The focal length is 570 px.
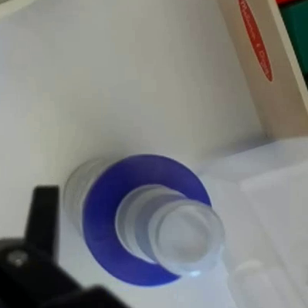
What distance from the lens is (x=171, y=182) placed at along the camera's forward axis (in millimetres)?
227

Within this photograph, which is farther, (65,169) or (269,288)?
(65,169)

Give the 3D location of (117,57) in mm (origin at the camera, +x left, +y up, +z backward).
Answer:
(23, 61, -359)

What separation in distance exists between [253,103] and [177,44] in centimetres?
6.2

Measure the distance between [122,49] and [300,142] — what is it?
0.126 meters

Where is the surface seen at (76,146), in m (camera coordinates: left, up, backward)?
(0.049, 0.005, -0.352)

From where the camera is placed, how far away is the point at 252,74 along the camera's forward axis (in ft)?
1.198

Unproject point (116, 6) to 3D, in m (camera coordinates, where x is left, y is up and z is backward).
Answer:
(0.024, 0.094, -0.359)

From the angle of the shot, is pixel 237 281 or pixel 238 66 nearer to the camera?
pixel 237 281

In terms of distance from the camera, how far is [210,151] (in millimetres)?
372

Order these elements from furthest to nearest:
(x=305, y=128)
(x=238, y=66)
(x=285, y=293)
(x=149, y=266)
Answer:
1. (x=238, y=66)
2. (x=305, y=128)
3. (x=285, y=293)
4. (x=149, y=266)

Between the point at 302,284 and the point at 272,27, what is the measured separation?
0.140 m

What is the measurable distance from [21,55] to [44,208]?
22.5cm

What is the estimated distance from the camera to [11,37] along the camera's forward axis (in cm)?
34.4

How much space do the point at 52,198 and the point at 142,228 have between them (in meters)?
0.052

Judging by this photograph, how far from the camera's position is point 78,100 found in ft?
1.157

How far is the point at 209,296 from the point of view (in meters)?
0.369

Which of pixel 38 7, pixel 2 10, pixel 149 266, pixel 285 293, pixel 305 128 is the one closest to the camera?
pixel 149 266

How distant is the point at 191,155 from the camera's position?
14.51 inches

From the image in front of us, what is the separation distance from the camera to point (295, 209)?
1.188 feet

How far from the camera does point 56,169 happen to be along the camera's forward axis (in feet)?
1.145

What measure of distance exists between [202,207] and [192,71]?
0.199 m
